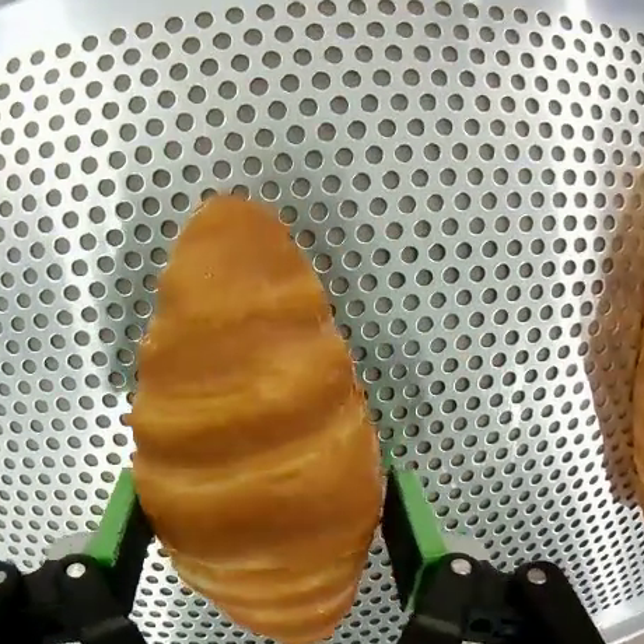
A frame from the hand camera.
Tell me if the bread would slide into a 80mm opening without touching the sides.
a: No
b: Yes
b: Yes

